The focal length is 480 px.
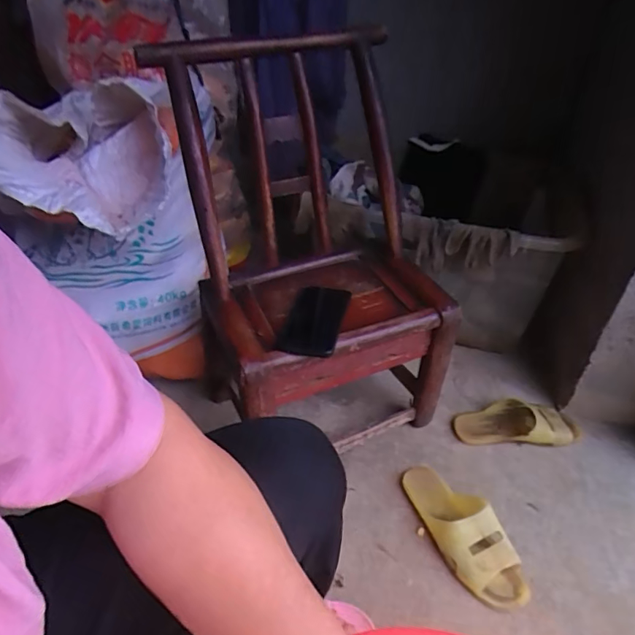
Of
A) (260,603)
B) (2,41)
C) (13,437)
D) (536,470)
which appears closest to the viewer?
(13,437)

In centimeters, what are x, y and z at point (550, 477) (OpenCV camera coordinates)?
(41.8, 28.7, 85.6)

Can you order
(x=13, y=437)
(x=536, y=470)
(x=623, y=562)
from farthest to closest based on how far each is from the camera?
(x=536, y=470) > (x=623, y=562) > (x=13, y=437)

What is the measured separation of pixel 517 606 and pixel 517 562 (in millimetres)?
57

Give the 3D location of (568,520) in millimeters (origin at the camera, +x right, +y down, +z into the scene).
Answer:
(422, 340, 802)

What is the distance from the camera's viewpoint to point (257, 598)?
263 millimetres

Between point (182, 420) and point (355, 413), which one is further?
point (355, 413)

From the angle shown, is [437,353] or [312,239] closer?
[437,353]

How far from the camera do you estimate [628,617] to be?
686 millimetres

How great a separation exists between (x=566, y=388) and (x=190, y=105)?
2.977 ft

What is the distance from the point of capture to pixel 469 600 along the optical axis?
0.697 m

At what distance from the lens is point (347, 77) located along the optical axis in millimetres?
926

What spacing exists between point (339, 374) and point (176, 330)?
13.66 inches

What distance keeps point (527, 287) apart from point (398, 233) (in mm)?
302

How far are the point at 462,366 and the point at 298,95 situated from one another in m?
0.649

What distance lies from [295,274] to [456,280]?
362 mm

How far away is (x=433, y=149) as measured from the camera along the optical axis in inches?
45.31

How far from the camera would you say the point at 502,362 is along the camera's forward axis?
105.4 centimetres

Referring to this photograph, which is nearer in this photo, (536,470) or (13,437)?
(13,437)

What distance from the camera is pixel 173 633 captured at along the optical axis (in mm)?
333

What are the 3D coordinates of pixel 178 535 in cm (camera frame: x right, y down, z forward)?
(-8.0, 12.6, 27.6)

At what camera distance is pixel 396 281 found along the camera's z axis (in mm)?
800

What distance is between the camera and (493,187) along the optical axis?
1.275 meters
